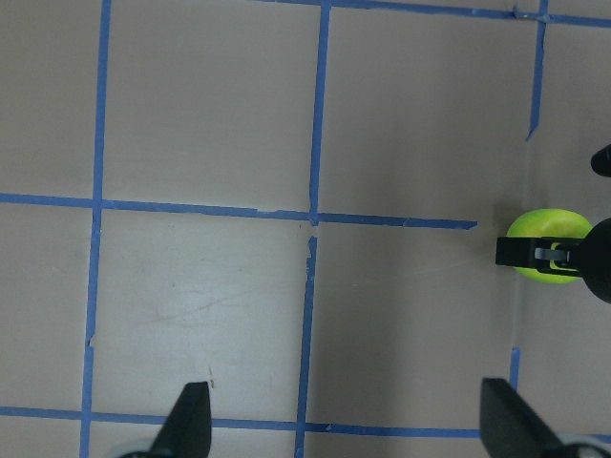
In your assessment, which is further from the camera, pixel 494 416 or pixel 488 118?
pixel 488 118

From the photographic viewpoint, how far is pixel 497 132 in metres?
0.494

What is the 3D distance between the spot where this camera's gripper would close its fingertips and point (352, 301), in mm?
338

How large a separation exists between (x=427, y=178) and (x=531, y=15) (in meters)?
0.216

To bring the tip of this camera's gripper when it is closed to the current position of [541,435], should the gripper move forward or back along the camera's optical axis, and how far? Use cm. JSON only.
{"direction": "back", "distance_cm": 5.0}

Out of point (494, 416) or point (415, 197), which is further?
point (415, 197)

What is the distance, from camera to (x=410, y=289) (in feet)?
1.632

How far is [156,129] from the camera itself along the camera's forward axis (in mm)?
484

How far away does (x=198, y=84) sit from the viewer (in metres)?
0.484

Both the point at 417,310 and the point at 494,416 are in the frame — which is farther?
the point at 417,310

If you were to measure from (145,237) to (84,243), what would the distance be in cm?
6.7

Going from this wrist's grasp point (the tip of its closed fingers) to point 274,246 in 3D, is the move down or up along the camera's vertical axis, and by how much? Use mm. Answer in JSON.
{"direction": "up", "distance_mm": 38}

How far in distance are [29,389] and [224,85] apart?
0.402 m

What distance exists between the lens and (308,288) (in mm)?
494

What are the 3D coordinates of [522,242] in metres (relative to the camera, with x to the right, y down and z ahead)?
(0.203, 0.014, 0.422)

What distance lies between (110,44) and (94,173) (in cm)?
14.1

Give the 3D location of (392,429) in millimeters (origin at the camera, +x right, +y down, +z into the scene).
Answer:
(94, 229, 502)

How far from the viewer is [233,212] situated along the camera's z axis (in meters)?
0.489

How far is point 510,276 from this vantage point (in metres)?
0.500

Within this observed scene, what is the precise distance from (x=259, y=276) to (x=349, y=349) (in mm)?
132

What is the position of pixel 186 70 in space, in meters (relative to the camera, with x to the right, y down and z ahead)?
(-0.135, -0.173, 0.483)

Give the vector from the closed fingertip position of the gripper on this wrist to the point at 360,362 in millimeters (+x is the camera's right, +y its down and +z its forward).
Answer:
(45, 93, 338)

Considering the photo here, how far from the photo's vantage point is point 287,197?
49.0 centimetres

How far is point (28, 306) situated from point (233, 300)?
0.742 feet

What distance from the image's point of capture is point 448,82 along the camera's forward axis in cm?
49.1
